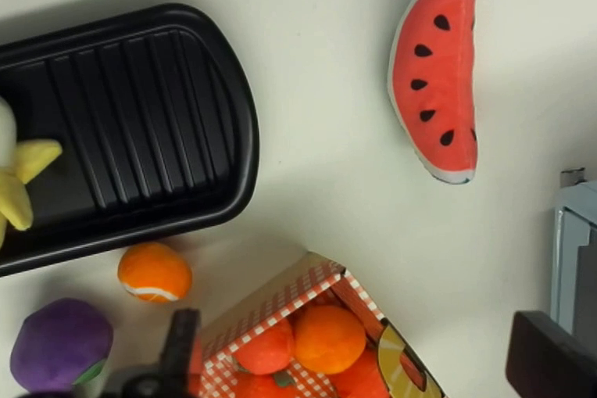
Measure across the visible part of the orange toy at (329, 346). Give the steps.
Actual size ≈ 5.5 cm
Edges: (329, 375), (331, 305)
Size in the image = √((331 - 329)² + (375 - 305)²) = 70 px
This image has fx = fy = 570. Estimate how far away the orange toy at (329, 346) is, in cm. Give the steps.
Distance = focal length · actual size / size in the image = 570 · 5.5 / 70 = 44.8 cm
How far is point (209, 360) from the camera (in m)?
0.391
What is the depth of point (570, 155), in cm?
45.1
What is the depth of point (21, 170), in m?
0.412
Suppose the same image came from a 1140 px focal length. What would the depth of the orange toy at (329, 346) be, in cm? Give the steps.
Distance = focal length · actual size / size in the image = 1140 · 5.5 / 70 = 89.6 cm
